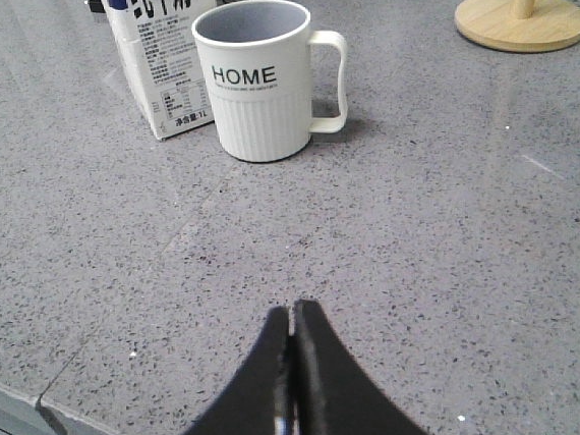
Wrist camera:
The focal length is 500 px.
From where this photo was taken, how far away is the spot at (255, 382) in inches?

About 3.2 in.

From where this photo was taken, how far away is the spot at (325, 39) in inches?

About 13.2 in.

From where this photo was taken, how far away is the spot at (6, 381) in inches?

About 10.2 in.

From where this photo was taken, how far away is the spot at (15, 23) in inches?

About 26.4 in.

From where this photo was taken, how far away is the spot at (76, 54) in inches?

About 22.6 in.

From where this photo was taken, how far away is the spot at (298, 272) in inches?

About 11.6 in.

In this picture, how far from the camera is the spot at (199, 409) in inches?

About 9.3 in.

